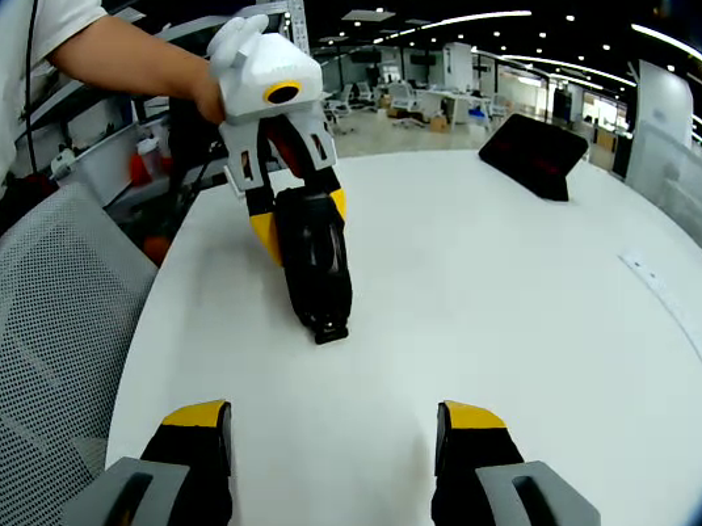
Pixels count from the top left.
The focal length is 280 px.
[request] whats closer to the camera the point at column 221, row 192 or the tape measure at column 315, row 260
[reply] The tape measure at column 315, row 260, by the look of it.
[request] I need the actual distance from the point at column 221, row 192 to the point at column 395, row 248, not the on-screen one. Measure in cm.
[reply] roughly 35.6 centimeters
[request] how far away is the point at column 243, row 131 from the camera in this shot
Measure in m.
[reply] Around 0.201 meters.
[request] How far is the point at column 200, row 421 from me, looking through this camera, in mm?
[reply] Looks like 77 millimeters.
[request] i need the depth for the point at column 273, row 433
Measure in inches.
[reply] Looks like 5.3 inches.
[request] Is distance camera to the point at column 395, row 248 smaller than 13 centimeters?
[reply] no
